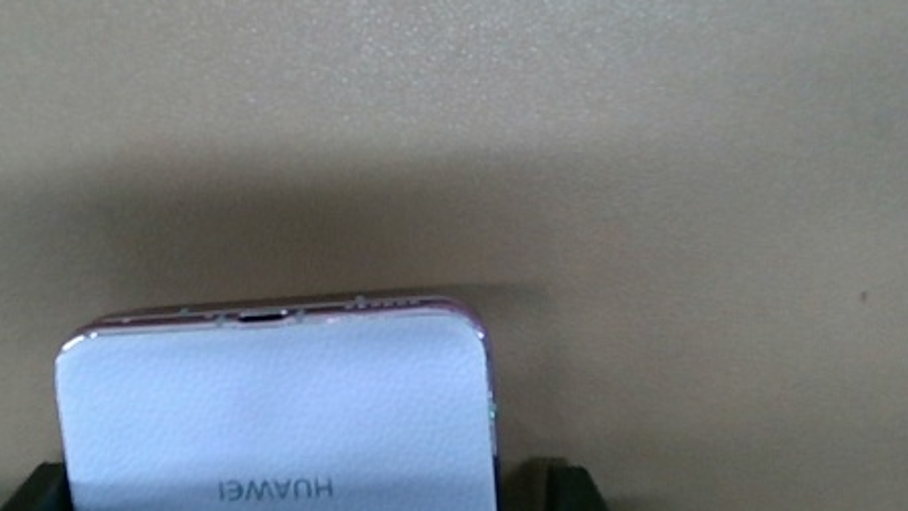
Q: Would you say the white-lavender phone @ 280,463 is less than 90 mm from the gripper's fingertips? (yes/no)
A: yes
